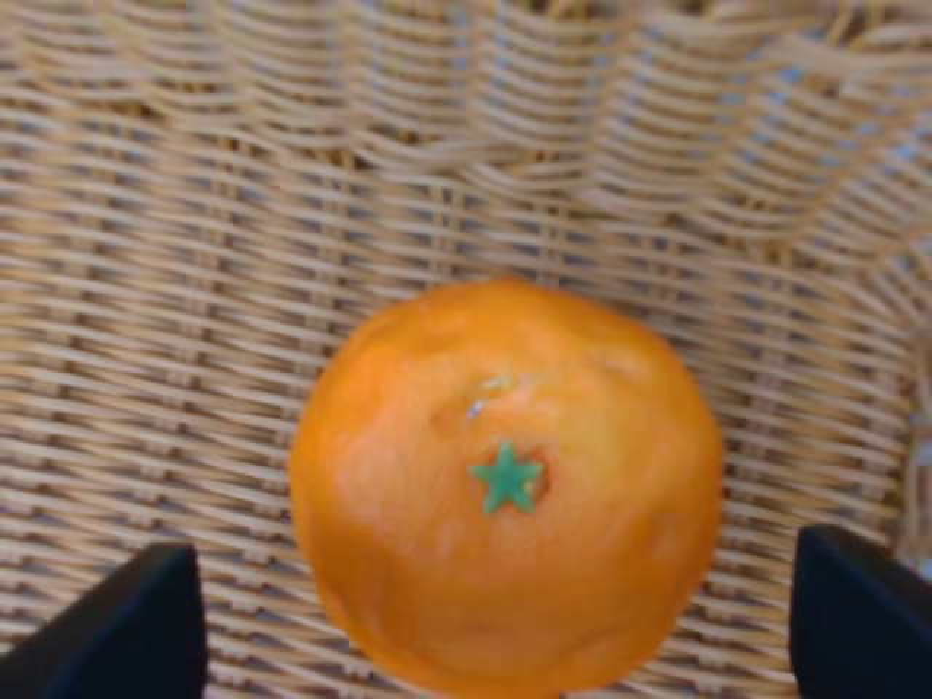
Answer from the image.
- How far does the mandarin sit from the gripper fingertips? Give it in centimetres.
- 1.6cm
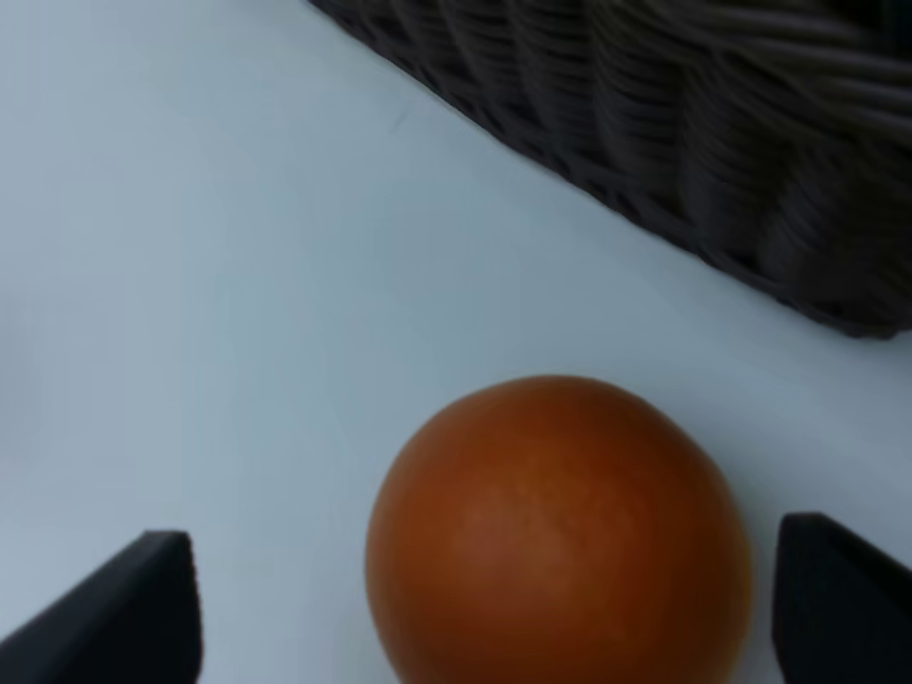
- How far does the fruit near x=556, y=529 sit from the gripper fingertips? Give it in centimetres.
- 1.6cm
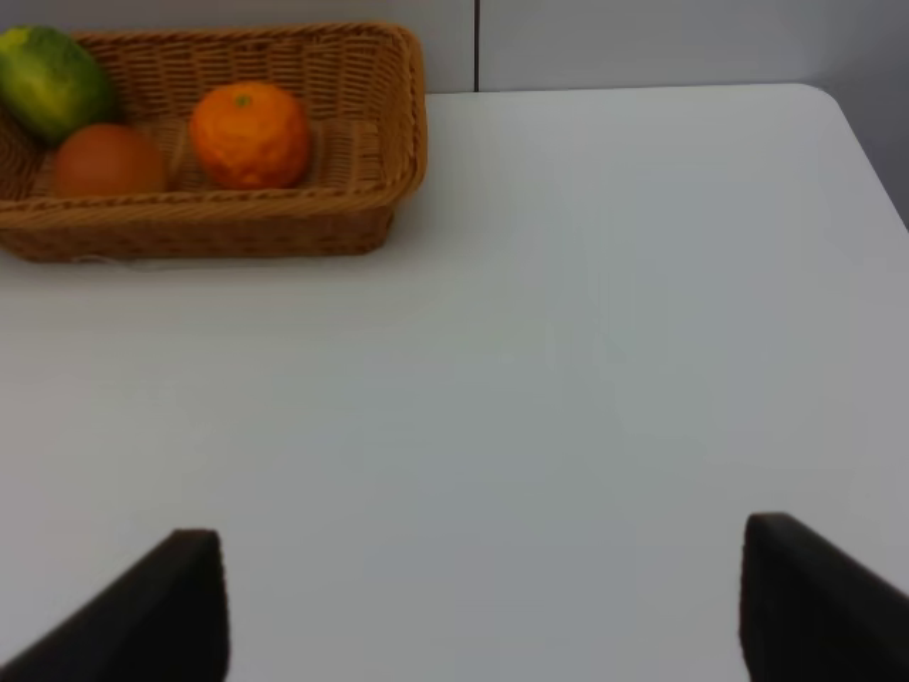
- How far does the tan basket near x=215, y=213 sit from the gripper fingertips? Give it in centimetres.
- 40.4cm
